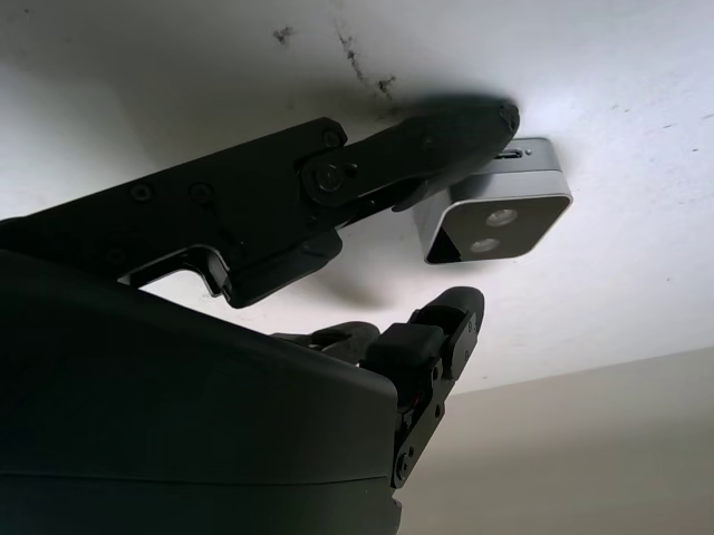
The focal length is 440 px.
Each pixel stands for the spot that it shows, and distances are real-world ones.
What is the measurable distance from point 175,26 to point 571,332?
377mm

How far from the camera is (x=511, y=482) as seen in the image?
0.631 metres

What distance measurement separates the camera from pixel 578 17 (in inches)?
3.99

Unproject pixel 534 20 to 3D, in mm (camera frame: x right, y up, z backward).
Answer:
(39, 58, -101)

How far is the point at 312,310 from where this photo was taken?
252 mm

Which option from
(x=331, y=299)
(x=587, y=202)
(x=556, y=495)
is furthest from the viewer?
(x=556, y=495)

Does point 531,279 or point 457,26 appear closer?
point 457,26

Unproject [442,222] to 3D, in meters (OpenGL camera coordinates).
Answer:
(0.023, 0.014, -0.133)

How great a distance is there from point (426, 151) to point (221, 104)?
0.056 meters

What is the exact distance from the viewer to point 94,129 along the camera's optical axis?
11.7 cm

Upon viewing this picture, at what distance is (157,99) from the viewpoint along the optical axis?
0.111 meters

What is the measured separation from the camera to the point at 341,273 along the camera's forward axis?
214 mm

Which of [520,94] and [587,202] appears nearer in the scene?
[520,94]

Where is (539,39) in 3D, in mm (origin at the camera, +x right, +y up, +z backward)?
(42, 56, -106)

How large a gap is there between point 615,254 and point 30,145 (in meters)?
0.254

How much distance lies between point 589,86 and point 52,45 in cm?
13.4

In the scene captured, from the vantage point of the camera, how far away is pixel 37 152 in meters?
0.122

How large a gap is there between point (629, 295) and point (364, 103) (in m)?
0.267

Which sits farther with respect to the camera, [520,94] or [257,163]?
[520,94]

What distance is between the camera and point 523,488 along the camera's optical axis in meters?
0.625

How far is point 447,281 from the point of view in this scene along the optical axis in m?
0.237

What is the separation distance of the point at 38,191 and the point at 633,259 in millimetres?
273

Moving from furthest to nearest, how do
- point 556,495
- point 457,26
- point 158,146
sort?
point 556,495, point 158,146, point 457,26
